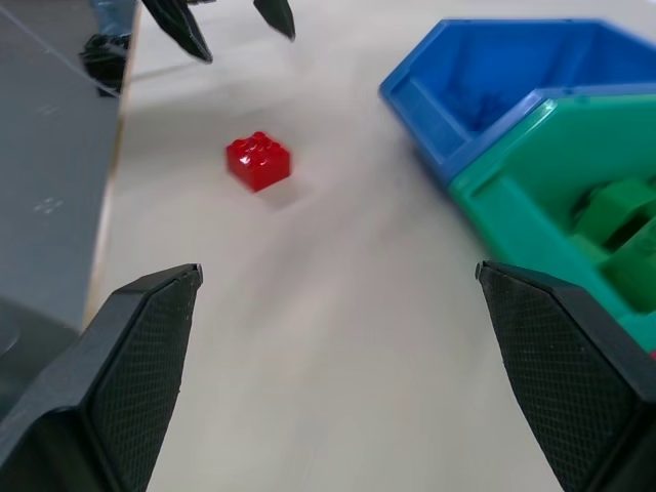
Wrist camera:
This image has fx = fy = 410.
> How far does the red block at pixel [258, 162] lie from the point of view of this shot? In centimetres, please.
25.6 centimetres
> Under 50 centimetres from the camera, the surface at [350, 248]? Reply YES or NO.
YES
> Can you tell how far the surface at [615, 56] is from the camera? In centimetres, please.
29.1 centimetres
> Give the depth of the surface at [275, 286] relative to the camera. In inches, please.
8.3 inches
